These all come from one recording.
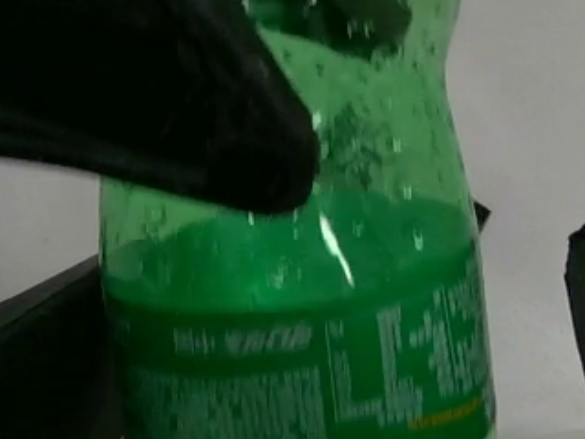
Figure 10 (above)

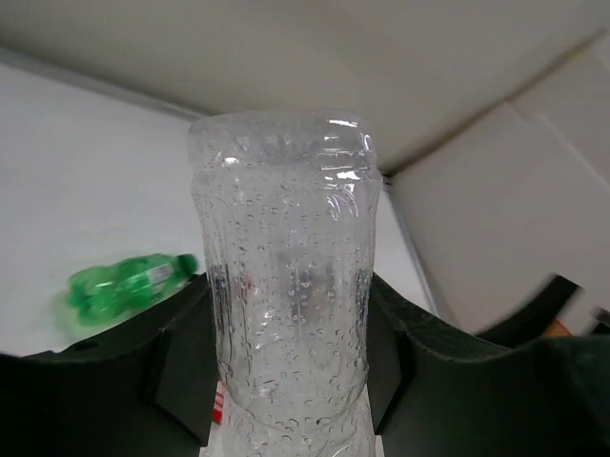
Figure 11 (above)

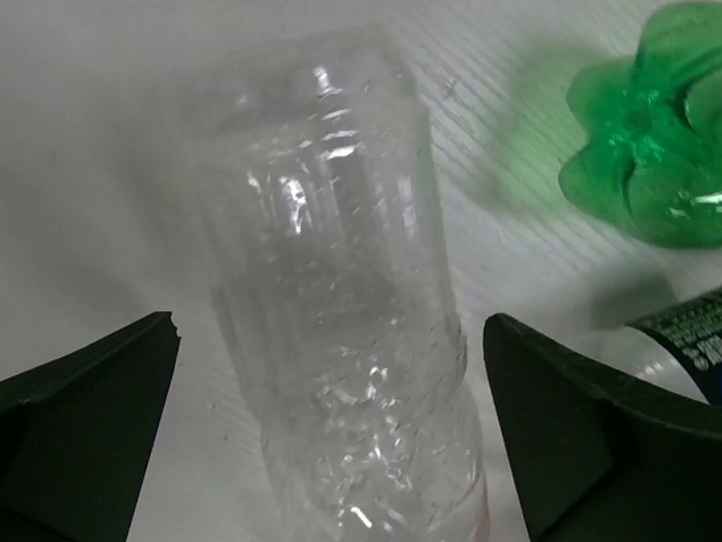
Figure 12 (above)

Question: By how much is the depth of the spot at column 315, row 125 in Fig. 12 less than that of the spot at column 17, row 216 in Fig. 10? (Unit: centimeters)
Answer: 39.2 centimetres

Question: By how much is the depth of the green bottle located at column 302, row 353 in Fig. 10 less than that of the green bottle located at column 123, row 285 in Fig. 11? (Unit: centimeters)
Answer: 29.9 centimetres

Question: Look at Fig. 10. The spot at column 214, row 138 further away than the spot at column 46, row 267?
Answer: No

